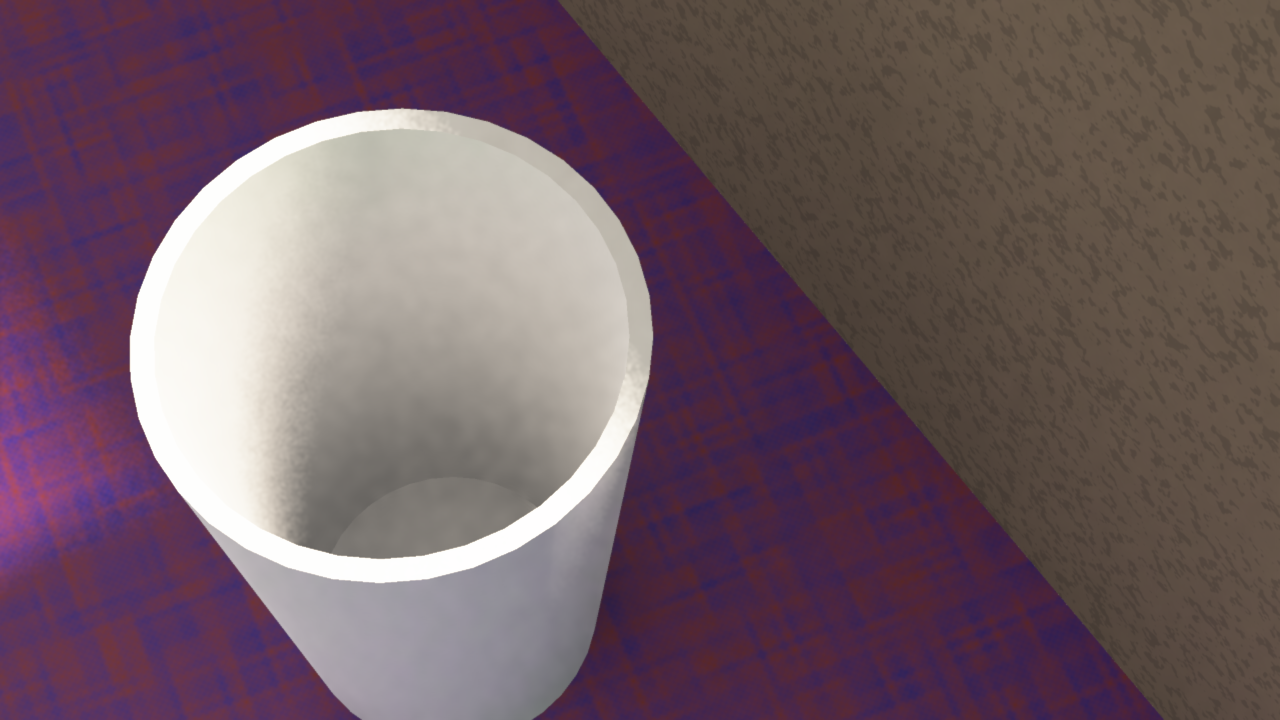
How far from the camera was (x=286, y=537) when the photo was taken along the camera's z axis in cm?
42.7

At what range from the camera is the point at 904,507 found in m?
0.457

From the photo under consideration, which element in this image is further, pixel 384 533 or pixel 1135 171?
pixel 384 533

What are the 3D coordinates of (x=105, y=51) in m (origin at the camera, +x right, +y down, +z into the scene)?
(-0.093, -0.054, 0.495)

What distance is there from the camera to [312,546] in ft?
1.447

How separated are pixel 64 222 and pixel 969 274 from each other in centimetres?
16.3

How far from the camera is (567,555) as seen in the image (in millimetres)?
369

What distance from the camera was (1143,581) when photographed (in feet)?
1.360

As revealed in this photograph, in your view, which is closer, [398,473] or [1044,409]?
[1044,409]

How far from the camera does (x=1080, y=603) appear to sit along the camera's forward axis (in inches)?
17.47

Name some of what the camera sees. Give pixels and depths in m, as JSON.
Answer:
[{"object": "cup", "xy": [404, 402], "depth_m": 0.434}]

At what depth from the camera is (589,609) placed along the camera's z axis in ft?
1.361

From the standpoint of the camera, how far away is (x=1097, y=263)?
1.193 feet

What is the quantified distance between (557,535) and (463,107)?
150mm

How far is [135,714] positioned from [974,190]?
15.8cm

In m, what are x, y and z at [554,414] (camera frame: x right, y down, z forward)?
(-0.013, 0.008, 0.422)

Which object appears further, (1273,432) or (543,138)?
(543,138)

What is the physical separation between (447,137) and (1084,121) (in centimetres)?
8.5
